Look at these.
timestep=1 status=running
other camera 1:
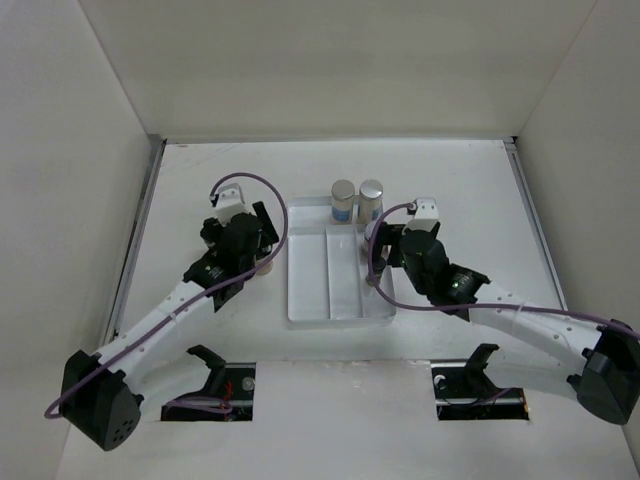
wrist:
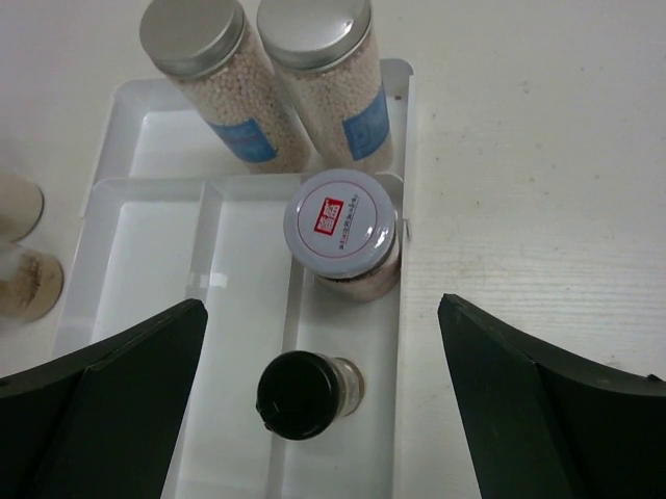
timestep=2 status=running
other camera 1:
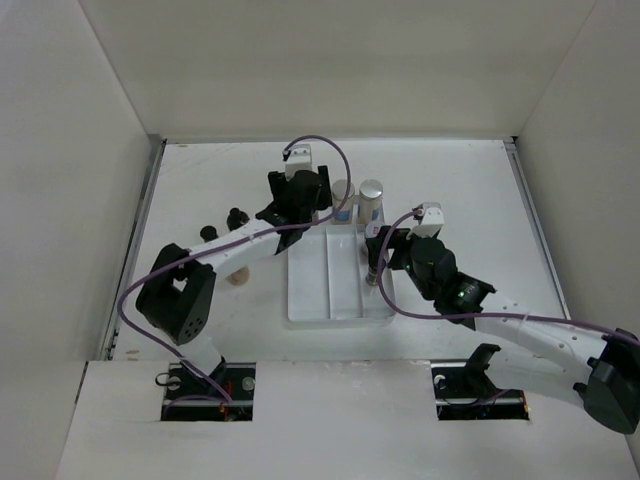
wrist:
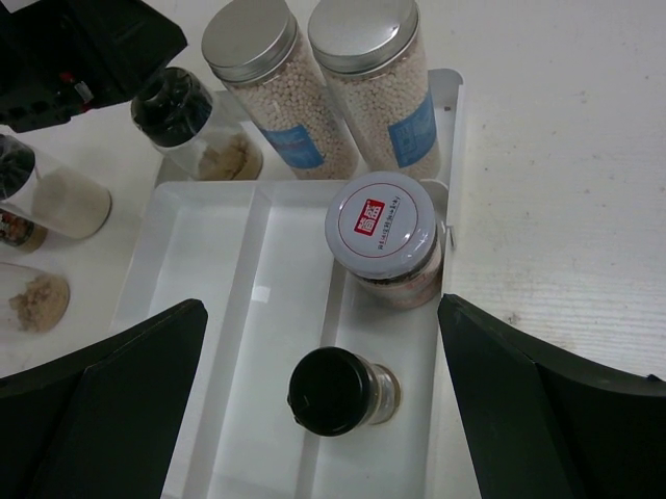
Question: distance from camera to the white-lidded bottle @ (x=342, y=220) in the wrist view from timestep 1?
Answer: about 22.3 cm

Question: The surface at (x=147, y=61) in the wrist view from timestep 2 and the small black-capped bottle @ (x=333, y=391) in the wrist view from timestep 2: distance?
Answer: about 20.6 cm

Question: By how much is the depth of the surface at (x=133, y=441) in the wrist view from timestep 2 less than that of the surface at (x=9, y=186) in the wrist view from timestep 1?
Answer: 27.3 cm

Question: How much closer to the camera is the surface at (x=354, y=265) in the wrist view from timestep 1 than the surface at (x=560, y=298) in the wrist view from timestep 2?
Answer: 5.7 cm

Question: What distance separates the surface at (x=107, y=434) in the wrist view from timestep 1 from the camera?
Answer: about 8.6 cm

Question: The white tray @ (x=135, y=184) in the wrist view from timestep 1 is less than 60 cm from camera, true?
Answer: yes

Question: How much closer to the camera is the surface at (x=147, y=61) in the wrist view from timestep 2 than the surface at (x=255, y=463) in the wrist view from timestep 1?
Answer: 5.9 cm

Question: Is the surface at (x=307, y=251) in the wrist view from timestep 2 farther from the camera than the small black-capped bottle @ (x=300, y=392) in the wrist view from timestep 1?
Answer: yes

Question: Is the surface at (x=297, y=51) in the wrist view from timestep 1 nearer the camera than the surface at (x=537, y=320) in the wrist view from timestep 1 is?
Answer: yes

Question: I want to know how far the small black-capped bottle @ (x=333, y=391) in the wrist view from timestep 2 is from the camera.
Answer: about 19.2 cm

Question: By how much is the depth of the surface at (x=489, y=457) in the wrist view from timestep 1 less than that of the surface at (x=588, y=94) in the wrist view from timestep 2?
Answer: 21.7 cm

